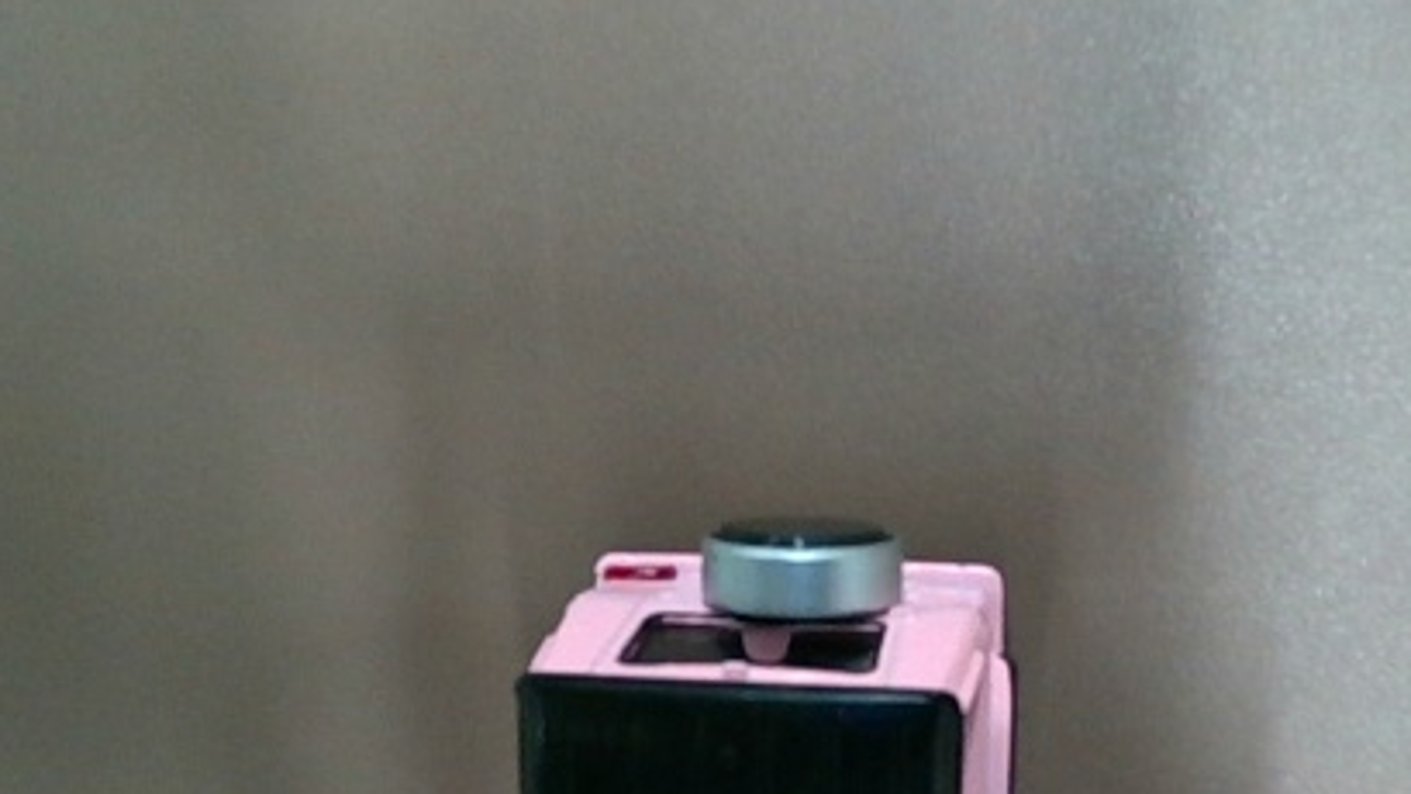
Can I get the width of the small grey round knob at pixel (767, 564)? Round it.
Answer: around 1 centimetre
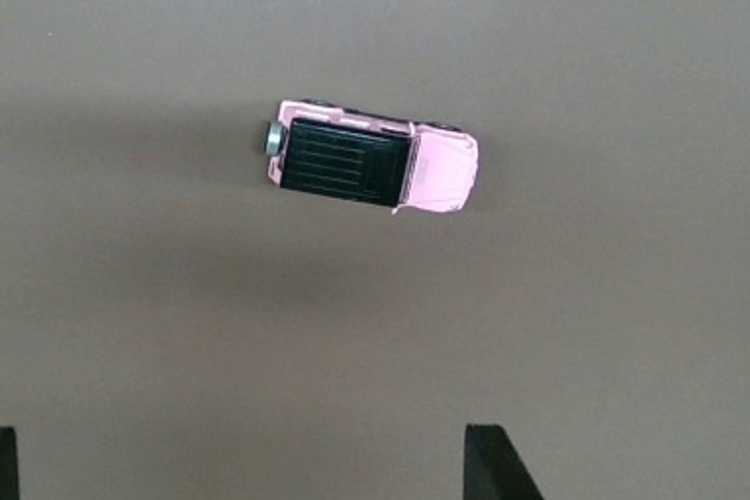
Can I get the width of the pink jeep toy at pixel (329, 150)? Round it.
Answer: around 5 centimetres
